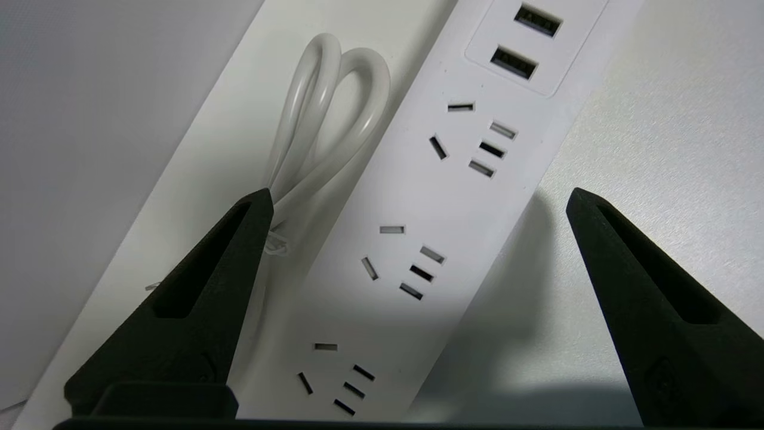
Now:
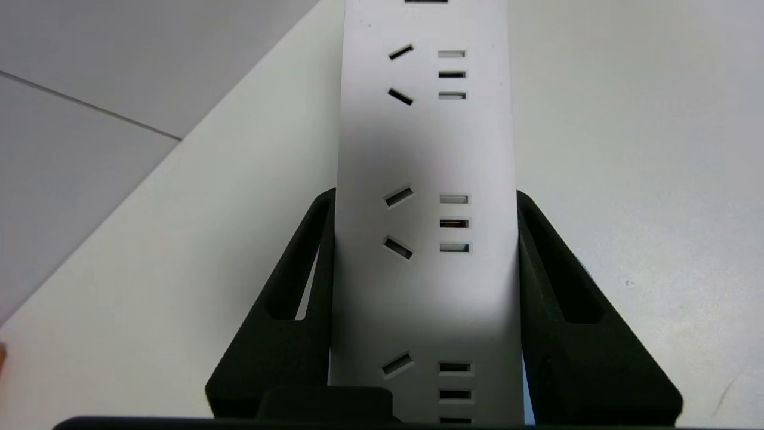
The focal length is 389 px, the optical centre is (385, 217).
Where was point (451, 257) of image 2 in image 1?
moved
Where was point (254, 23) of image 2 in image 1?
[81, 141]
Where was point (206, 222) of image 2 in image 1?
out of view
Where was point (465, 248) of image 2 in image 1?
moved
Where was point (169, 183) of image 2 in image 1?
out of view
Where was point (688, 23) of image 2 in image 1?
out of view
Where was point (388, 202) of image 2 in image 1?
moved
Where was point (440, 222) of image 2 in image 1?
moved
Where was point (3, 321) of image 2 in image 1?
out of view
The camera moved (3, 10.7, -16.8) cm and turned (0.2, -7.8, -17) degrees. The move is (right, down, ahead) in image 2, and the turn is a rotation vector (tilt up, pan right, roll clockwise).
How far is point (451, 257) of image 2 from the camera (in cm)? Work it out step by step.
Same point in image 1: it moved, so can't triangulate
Depth ~ 10.7 cm
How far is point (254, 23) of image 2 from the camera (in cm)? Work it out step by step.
Same point in image 1: (81, 141)
Lens distortion: small
With the camera's turn undone = (81, 141) rotated by (-0.2, 7.8, 17) degrees = (189, 78)
Disparity in x = 189 - 254 = -65 px
Pixels from centre = 189 - 385 = -196 px
Depth = (focal length * move right - pixels from centre * move ahead) / disparity = (389 * 3 - (-196) * (-16.8)) / (-65) = (1167 - 3292.8) / (-65) = -2125.8 / (-65) = 32.7 cm
